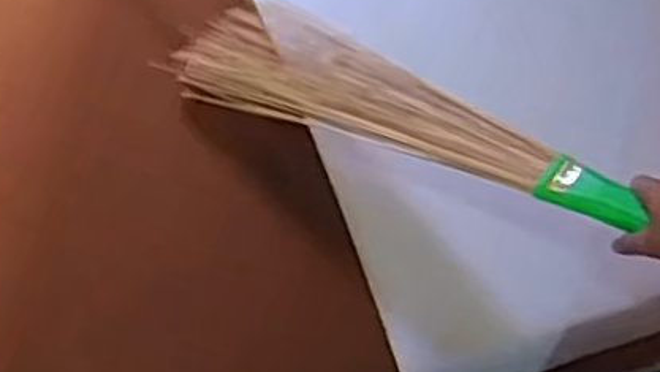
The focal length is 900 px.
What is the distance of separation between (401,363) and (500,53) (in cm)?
53.6

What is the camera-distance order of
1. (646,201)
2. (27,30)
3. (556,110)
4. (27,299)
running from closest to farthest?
(646,201)
(27,299)
(27,30)
(556,110)

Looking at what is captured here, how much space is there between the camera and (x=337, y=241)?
1037 millimetres

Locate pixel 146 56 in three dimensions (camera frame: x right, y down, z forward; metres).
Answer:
(-0.212, -0.150, 1.024)

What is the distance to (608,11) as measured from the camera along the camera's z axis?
4.061 feet

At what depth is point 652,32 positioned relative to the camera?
1.214 m

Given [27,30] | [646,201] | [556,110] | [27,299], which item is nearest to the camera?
[646,201]

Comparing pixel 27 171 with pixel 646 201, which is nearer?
pixel 646 201

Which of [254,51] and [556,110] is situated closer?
[254,51]

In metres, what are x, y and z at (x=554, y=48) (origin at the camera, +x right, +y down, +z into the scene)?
(0.307, -0.189, 1.255)

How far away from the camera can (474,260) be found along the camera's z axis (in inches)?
39.07

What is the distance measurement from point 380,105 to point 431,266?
192 millimetres

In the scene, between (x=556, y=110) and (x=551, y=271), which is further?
(x=556, y=110)

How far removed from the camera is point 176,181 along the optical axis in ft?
3.349

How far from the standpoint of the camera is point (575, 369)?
1.069 m

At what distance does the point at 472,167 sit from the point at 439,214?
0.540 ft

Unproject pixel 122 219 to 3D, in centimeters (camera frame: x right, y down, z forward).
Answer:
(-23.6, 3.8, 100.9)

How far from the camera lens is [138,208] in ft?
3.325

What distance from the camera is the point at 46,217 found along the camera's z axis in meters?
0.988

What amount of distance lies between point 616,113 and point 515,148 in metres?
0.444

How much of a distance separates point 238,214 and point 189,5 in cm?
26.1

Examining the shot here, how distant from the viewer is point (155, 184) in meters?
1.017

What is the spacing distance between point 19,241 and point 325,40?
40.6 cm
